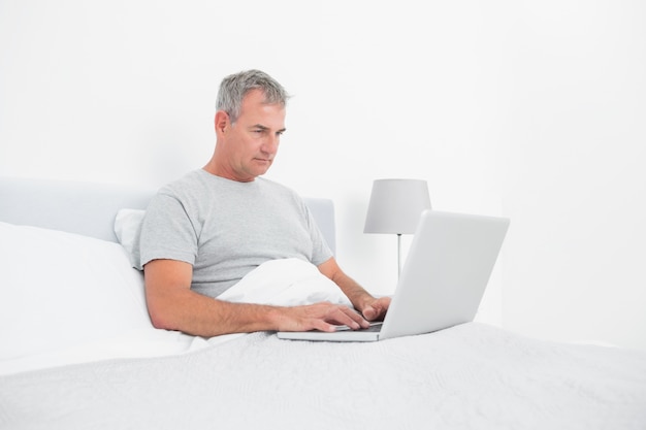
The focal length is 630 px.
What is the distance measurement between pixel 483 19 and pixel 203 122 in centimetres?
217

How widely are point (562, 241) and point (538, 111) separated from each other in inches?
30.8

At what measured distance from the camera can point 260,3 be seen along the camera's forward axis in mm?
2596

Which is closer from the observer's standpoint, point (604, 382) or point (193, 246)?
point (604, 382)

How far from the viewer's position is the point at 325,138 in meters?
2.85

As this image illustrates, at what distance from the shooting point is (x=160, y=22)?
7.24 ft

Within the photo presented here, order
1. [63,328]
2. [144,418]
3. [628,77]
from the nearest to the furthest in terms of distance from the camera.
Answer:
[144,418] → [63,328] → [628,77]

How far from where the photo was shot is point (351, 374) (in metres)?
0.95

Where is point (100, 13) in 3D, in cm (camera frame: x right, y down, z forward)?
(-72, -65, 203)

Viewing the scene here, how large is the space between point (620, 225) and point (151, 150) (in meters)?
2.64

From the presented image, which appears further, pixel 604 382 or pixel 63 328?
pixel 63 328

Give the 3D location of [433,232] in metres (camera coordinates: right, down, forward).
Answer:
(0.22, 0.03, 1.25)

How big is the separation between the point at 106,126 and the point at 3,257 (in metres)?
0.82

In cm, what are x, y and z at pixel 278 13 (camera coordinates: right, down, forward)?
(-19, -85, 267)

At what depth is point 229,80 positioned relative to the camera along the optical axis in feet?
6.49

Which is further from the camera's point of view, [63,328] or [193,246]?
[193,246]

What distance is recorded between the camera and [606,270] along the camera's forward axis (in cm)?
354

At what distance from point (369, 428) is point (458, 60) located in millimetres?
3148

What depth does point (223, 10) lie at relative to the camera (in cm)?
244

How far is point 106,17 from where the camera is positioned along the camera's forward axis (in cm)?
205

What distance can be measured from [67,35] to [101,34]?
4.5 inches

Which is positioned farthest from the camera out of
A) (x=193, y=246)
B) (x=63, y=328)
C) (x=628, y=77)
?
(x=628, y=77)

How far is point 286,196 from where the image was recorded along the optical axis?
81.4 inches
